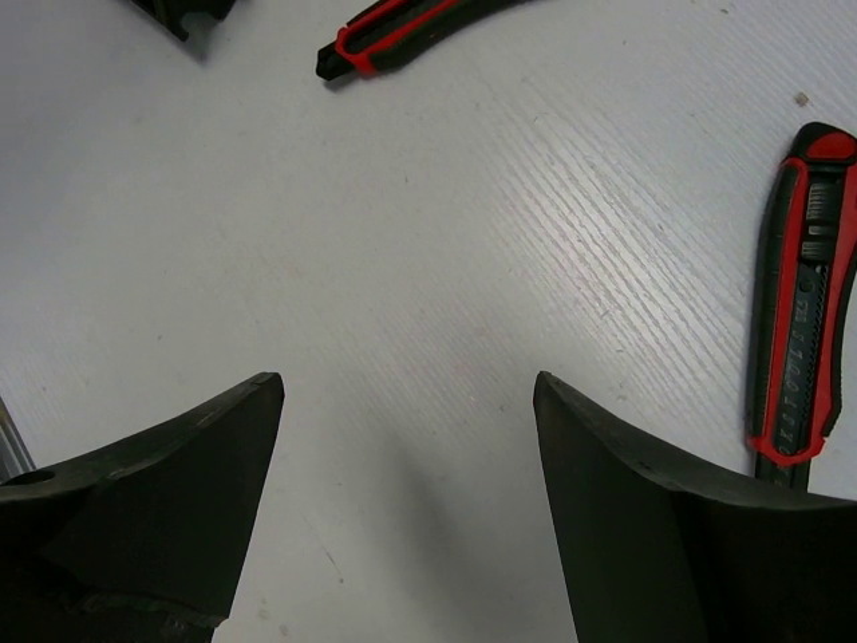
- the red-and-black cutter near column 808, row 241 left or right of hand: Right.
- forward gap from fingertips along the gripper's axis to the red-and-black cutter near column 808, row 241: 3 in.
